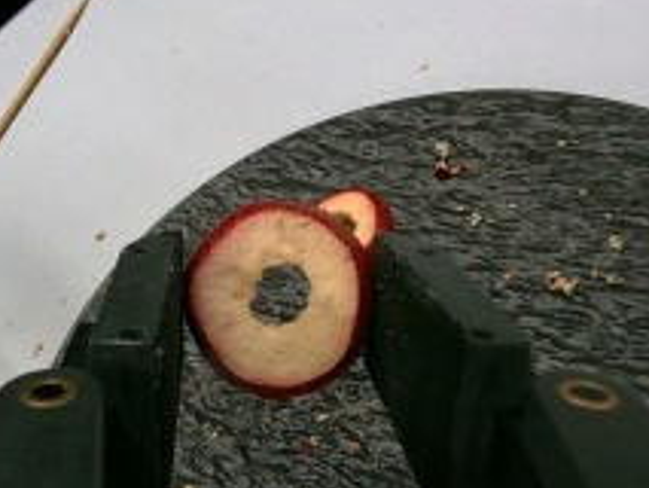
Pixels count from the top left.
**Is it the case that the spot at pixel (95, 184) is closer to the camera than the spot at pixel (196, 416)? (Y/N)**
N

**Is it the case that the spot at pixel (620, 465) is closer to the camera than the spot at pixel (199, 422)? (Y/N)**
Y

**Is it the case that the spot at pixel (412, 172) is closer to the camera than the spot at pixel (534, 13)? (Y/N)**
Y

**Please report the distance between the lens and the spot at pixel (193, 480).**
17.3 cm

